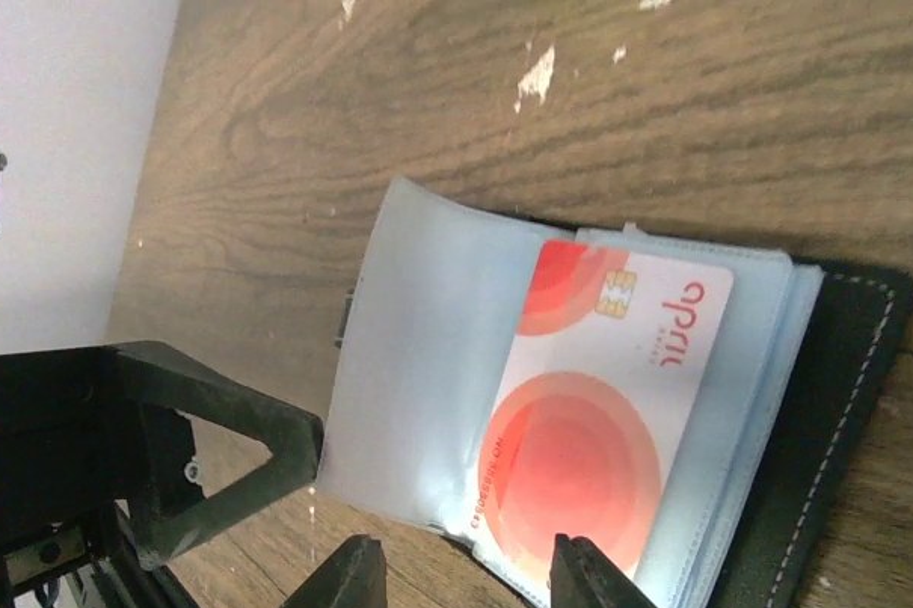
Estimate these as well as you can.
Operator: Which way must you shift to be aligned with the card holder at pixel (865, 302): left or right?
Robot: From what I can see, right.
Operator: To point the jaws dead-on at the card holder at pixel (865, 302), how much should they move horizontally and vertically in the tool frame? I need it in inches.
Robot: Move the gripper 3.0 inches to the right and 1.3 inches up.
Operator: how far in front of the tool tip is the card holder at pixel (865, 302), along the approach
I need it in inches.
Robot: Roughly 1.4 inches.
